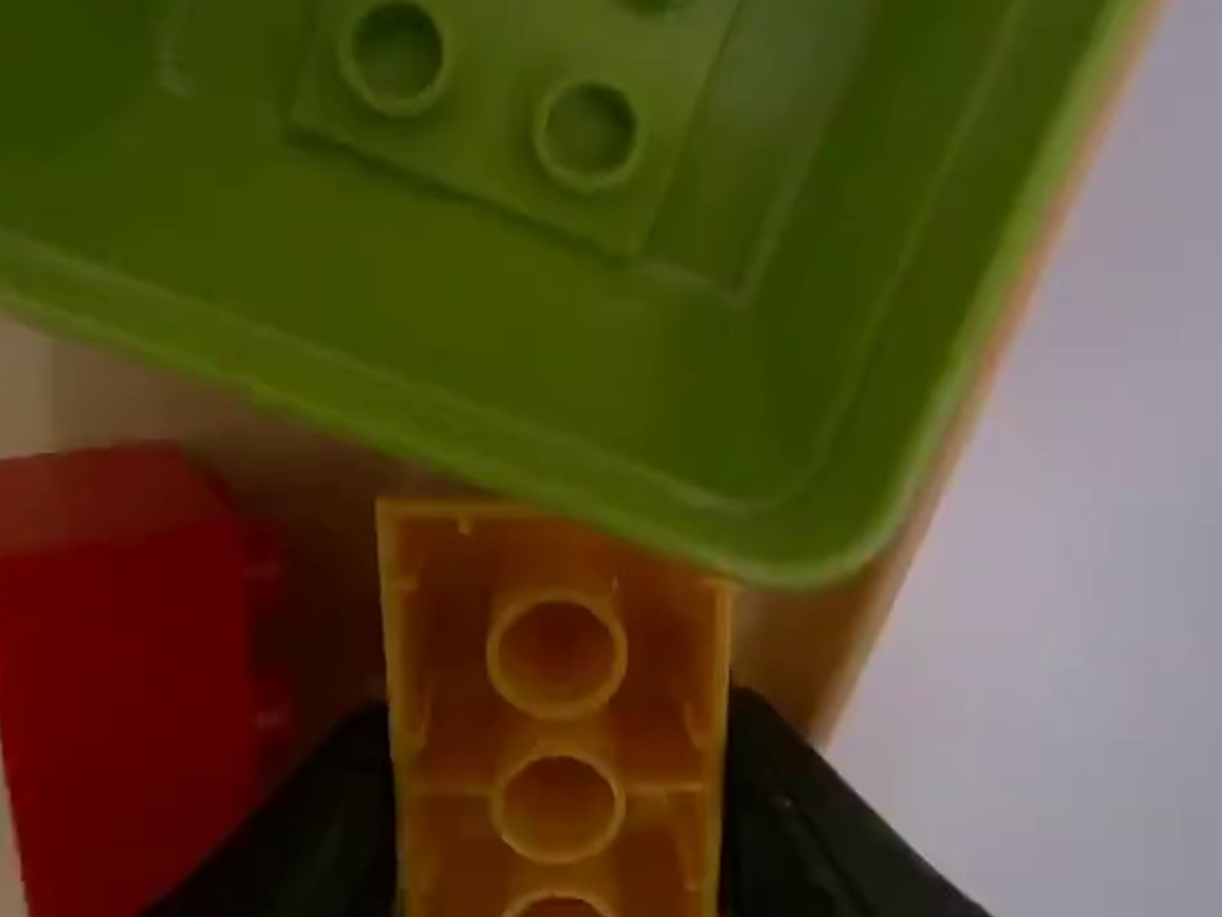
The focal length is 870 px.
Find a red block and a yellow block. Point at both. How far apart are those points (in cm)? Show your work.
Red block: pixel (117, 688), depth ≈ 7.7 cm
Yellow block: pixel (558, 726), depth ≈ 8.3 cm
Offset across the image ≈ 4.0 cm
Depth offset = 8.3 - 7.7 = 0.6 cm
Total distance = √(offset across the image² + depth offset²) = √(4.0² + 0.6²) = 4.0 cm
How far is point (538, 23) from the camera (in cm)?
6.9
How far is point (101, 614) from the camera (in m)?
0.075
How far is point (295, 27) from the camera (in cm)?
6.8
